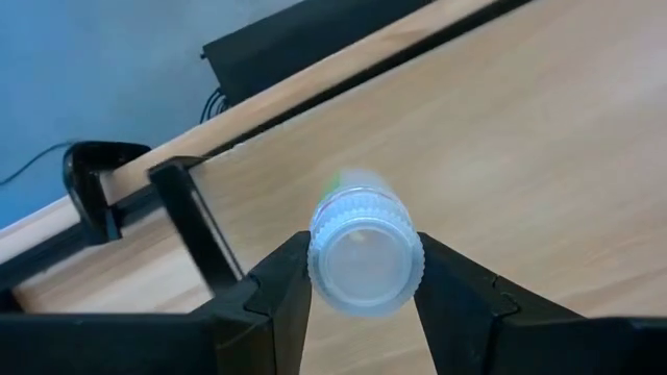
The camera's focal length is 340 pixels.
How wide is the white cap seen at <364, 259> from the gripper's point of view? In inches, please. Use a full sentence. Answer: A gripper closing on the white cap seen at <364, 259> needs an opening of about 1.2 inches.
Please report the distance between the lens and the white cap seen at <364, 259>. In inches, please. Use a full sentence. Answer: The white cap seen at <364, 259> sits 3.6 inches from the camera.
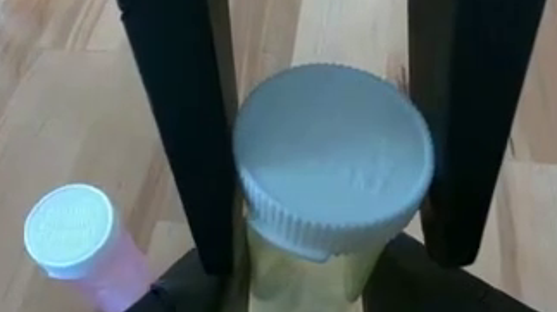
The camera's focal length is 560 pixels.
Please report the distance between the lens and the white cap seen at <331, 187>. In inches, please. Use a full sentence. Answer: The white cap seen at <331, 187> sits 2.7 inches from the camera.
